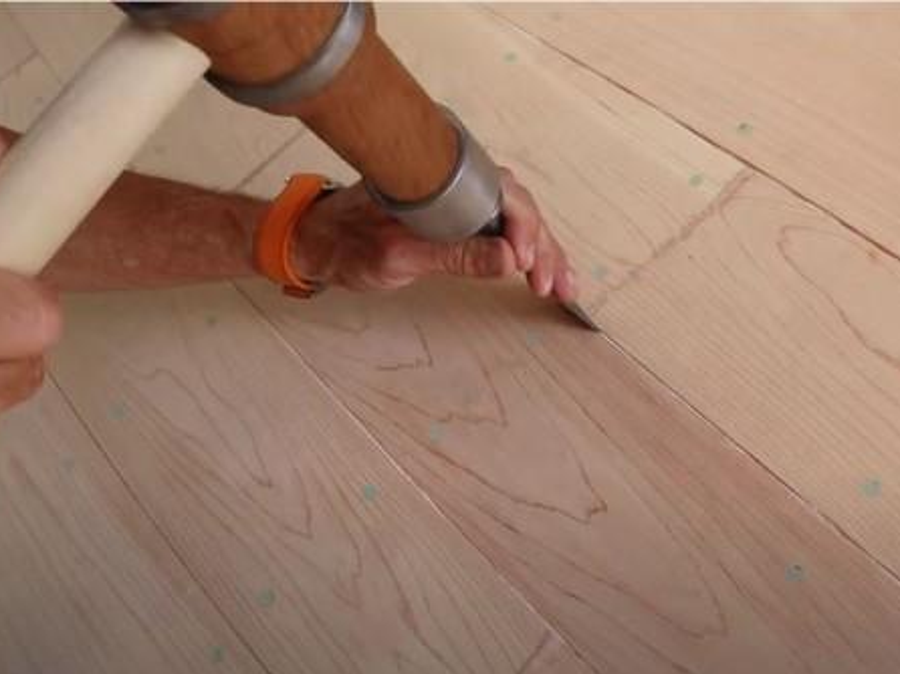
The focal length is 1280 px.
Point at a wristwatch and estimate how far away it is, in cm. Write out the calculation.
Position in the image: (287, 233)
Endpoints: (281, 289), (301, 174)
Span in the image = √((301 − 281)² + (289 − 174)²) = 117 px
Physical span ≈ 6.5 cm
Distance = focal length × physical span ÷ span in the image = 1280 × 6.5 ÷ 117 = 71.1 cm
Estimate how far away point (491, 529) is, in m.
0.715
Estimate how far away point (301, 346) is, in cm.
78.5
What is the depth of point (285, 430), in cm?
76.2
